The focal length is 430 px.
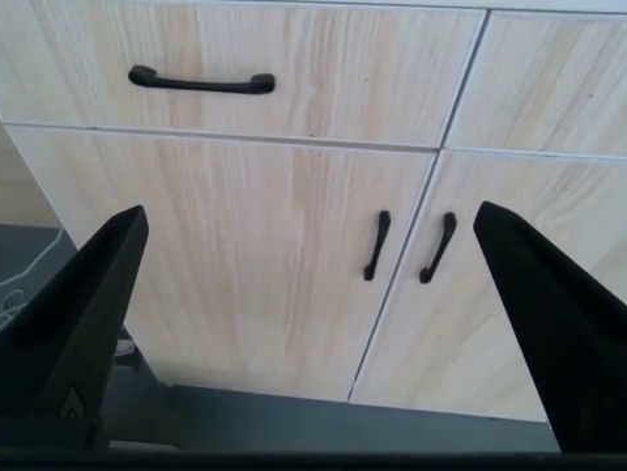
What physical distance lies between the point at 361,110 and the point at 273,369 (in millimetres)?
745

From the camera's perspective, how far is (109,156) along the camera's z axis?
46.3 cm

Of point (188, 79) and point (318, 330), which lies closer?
point (188, 79)

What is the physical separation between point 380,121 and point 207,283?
41.9cm

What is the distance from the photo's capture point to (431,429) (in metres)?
1.075

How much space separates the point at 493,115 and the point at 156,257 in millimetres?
493

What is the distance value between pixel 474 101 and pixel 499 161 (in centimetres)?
9.4

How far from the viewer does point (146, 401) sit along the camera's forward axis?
1.085m

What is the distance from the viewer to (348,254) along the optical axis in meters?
0.620

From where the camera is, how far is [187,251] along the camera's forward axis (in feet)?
2.062

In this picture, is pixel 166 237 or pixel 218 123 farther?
pixel 166 237

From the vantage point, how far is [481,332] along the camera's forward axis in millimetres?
809

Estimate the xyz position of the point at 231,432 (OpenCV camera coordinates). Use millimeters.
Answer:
(-205, 489, 1052)

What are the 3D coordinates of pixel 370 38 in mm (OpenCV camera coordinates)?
(45, -159, 350)

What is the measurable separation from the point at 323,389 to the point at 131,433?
19.48 inches

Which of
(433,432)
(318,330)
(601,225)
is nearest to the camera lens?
(601,225)

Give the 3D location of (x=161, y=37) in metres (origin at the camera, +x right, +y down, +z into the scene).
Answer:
(-0.127, -0.164, 0.346)

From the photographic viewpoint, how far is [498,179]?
1.639 ft

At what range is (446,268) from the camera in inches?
25.57

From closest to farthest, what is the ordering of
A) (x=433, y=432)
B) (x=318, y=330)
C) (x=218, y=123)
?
(x=218, y=123), (x=318, y=330), (x=433, y=432)

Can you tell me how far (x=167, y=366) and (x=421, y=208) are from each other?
0.757 metres

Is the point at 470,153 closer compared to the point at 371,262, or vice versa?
the point at 470,153

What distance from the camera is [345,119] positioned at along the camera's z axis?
418 mm
